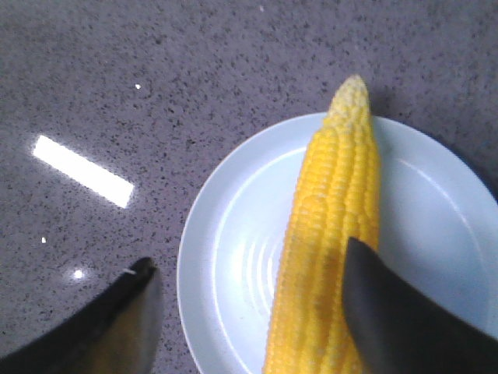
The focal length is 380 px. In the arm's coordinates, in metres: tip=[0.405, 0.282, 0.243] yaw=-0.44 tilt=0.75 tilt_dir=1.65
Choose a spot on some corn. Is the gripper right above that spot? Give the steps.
Corn: at (336, 195)
Where the gripper would land: (319, 283)
Gap right in the image ≈ 0.011 m
Gap up in the image ≈ 0.040 m
Image right, in the arm's axes = (cos(yaw), sin(yaw)) = (cos(-0.44), sin(-0.44)) = (0.905, -0.426)
Image up, in the arm's axes = (-sin(yaw), cos(yaw)) = (0.426, 0.905)
Move = gap right × image right + gap up × image up = 0.011 × (0.905, -0.426) + 0.040 × (0.426, 0.905) = (0.027, 0.032) m
New position = tip + move = (0.405, 0.282) + (0.027, 0.032) = (0.432, 0.314) m
Length of the move = √(0.027² + 0.032²) = 0.042 m
Lined up (within 0.02 m)? 0.042 ≥ 0.02, so no
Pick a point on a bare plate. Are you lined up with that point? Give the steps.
Bare plate: at (438, 210)
Where the gripper would land: (319, 283)
Gap right in the image ≈ 0.054 m
Gap up in the image ≈ 0.035 m
Image right, in the arm's axes = (cos(yaw), sin(yaw)) = (cos(-0.44), sin(-0.44)) = (0.905, -0.426)
Image up, in the arm's axes = (-sin(yaw), cos(yaw)) = (0.426, 0.905)
Move = gap right × image right + gap up × image up = 0.054 × (0.905, -0.426) + 0.035 × (0.426, 0.905) = (0.064, 0.009) m
New position = tip + move = (0.405, 0.282) + (0.064, 0.009) = (0.469, 0.291) m
Length of the move = √(0.064² + 0.009²) = 0.065 m
Lined up (within 0.02 m)? 0.065 ≥ 0.02, so no
